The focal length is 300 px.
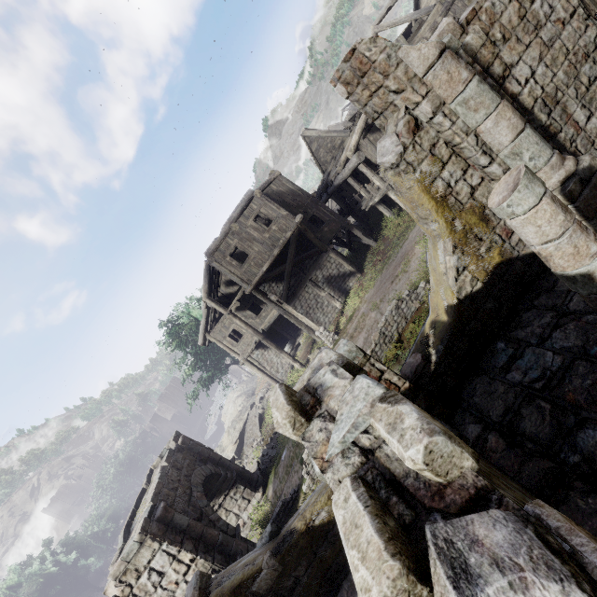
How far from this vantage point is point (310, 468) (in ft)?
39.2

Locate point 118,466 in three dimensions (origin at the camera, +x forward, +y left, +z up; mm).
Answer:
(58250, 35223, -32857)

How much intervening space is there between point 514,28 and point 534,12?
57 centimetres

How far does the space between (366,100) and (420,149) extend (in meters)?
1.55

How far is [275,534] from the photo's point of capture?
6.20 metres

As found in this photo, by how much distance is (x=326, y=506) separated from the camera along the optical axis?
5859mm

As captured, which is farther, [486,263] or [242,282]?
[242,282]

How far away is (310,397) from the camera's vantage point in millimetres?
2492

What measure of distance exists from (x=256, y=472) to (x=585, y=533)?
64.3ft

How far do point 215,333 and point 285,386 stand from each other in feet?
64.3

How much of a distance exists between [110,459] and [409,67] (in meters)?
82.5

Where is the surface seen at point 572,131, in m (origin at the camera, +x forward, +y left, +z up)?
(6.35, -5.83, 3.56)

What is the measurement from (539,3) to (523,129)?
9.94 ft

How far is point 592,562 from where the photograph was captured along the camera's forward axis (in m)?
1.05

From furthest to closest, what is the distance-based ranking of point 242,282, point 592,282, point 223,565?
1. point 242,282
2. point 223,565
3. point 592,282

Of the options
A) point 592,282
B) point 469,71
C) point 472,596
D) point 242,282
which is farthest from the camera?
point 242,282

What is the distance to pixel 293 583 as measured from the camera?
5836 mm

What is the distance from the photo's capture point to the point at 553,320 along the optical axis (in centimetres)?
559

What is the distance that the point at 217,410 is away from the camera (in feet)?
222

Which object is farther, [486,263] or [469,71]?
[486,263]

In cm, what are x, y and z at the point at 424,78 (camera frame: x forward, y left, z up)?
(525, -222, 386)

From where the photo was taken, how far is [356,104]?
20.6 feet

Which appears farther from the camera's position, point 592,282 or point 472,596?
point 592,282
